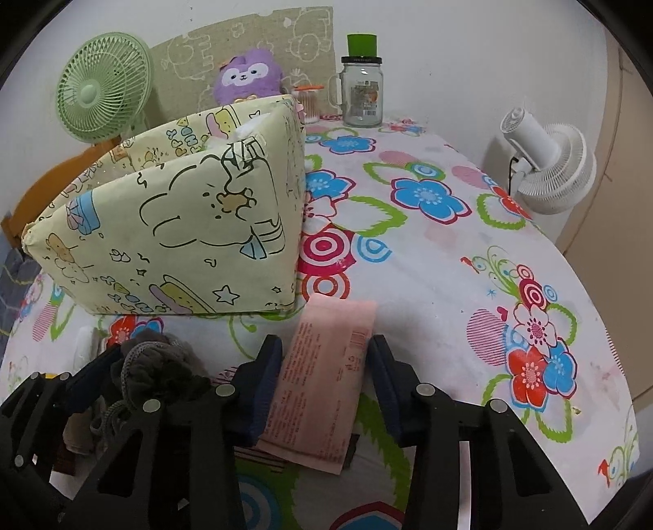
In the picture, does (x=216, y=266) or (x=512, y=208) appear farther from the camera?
(x=512, y=208)

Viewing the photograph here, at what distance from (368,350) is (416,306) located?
0.150 feet

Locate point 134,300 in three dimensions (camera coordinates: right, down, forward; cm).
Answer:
(-11.9, 1.3, 12.5)

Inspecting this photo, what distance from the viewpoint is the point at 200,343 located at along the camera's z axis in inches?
5.18

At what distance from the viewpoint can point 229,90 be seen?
0.335 meters

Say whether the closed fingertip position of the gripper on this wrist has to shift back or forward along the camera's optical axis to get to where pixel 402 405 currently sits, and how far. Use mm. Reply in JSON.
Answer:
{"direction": "back", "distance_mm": 58}

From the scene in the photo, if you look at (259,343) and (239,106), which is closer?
(259,343)

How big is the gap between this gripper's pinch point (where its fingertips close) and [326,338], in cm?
0.9

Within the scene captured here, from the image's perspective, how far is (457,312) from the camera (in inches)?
5.35

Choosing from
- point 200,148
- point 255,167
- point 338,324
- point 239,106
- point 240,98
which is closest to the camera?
point 255,167

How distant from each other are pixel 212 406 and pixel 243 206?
0.070m

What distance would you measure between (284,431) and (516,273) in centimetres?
18.7

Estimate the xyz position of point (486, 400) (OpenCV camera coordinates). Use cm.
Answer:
(8.3, 6.2, 9.8)

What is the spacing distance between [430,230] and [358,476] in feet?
0.576

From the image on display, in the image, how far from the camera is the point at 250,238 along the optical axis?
0.098 metres

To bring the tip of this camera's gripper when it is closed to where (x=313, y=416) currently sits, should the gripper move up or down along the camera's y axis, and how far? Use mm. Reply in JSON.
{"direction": "down", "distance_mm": 24}

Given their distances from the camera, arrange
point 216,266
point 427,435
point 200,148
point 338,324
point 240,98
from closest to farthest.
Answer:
point 427,435 < point 216,266 < point 338,324 < point 200,148 < point 240,98

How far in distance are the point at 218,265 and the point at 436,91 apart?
64.5 cm

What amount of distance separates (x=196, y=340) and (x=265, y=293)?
0.056m

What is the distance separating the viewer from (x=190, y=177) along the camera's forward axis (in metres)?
0.073

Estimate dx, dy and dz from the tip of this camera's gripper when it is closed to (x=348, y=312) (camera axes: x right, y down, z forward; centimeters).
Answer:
(1.2, -1.9, 0.5)

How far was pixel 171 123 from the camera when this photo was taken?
169 millimetres

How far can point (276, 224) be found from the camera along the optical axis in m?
0.097

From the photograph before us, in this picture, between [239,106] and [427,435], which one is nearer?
[427,435]

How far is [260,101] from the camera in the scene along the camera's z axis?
16.9 cm

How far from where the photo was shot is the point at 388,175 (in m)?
0.251

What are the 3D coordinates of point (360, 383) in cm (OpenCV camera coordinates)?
(1.7, 4.8, 10.8)
